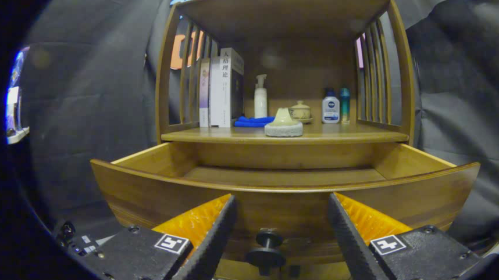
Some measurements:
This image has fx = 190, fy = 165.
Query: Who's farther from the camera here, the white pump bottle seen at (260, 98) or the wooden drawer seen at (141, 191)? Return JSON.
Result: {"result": "white pump bottle"}
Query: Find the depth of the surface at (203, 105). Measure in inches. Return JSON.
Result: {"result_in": 22.0}
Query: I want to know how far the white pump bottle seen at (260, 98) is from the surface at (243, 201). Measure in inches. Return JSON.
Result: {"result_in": 20.5}
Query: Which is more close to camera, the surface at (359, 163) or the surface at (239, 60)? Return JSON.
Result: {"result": "surface at (359, 163)"}
